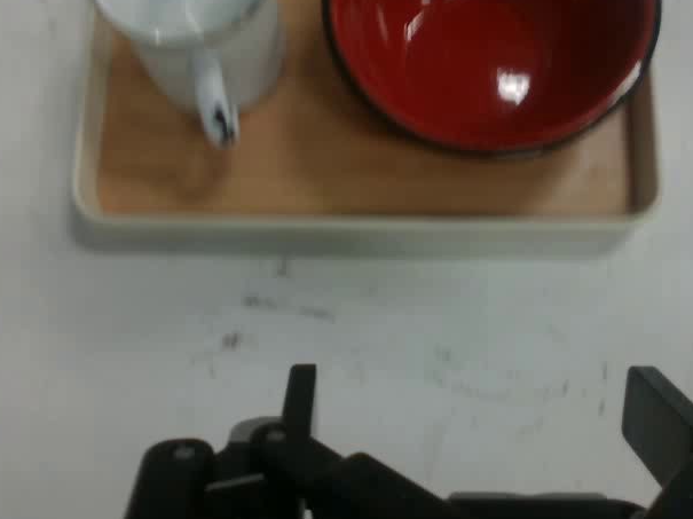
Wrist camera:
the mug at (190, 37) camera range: 12.6 inches.
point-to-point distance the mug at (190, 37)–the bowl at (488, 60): 6.6 inches.
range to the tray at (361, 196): 15.1 inches.
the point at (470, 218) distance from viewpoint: 14.8 inches.
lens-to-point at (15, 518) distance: 14.0 inches.
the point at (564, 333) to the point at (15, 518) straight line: 11.7 inches.
